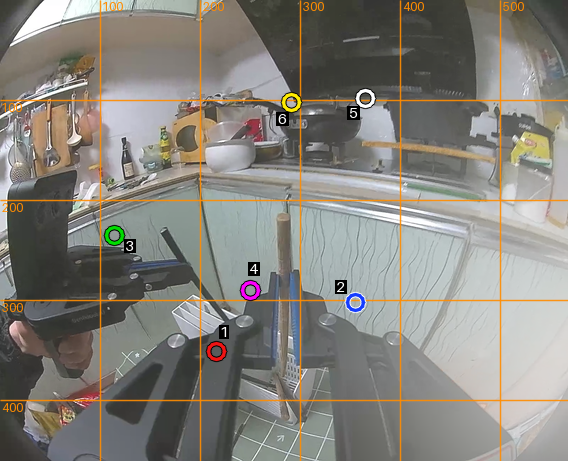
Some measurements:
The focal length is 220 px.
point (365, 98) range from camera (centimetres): 83.0
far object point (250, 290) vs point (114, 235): point (250, 290)
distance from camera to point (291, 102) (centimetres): 107.5
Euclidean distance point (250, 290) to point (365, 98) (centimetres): 100.4
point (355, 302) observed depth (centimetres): 54.3
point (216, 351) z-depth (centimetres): 6.3
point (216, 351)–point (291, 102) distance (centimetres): 125.6
